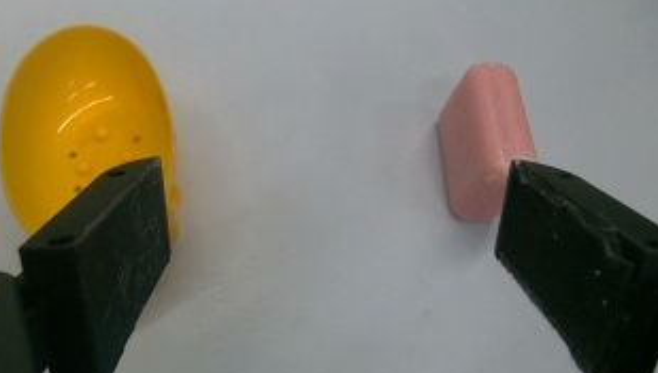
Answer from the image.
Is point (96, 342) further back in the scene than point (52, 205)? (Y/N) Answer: N.
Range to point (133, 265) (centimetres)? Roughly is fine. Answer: 9 centimeters.
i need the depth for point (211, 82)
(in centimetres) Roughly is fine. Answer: 29 centimeters.
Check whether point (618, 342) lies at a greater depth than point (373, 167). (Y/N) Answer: N.
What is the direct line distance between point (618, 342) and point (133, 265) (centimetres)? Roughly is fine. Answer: 8 centimeters.
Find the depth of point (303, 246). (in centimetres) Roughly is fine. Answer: 25 centimeters.
